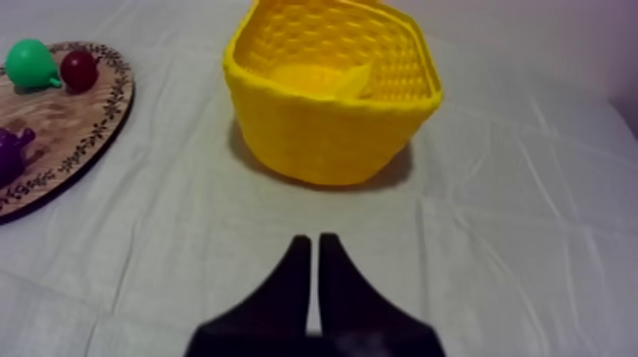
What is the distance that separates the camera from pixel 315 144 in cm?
28.4

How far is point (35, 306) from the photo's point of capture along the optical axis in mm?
204

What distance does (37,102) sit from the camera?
33.7 centimetres

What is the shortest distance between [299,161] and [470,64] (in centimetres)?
40.5

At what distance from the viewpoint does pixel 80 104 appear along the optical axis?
0.343 metres

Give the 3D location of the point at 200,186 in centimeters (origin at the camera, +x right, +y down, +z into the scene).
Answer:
(-11.2, 0.6, 30.9)

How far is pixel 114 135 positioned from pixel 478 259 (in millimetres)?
373

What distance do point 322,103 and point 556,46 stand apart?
59.2cm

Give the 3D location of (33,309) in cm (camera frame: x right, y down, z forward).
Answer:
(-22.5, 9.9, 20.2)

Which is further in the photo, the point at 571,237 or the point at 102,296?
the point at 571,237

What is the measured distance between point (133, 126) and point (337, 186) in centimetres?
21.8

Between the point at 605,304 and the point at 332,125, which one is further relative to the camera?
the point at 605,304

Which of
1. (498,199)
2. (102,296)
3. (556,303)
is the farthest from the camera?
(498,199)

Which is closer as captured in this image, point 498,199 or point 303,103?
point 303,103

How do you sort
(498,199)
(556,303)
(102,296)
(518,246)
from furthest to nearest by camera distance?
(498,199) → (518,246) → (556,303) → (102,296)

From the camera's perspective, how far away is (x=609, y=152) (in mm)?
499

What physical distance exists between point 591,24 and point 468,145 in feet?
1.464

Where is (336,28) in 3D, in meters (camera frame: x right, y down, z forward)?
(0.009, -0.181, 0.413)

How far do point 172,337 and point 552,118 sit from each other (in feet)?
1.936

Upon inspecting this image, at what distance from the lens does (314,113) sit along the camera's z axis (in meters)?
0.255

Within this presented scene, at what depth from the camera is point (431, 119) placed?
43.5 cm

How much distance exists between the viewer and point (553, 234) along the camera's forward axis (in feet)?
1.154

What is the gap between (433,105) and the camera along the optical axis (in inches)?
10.73
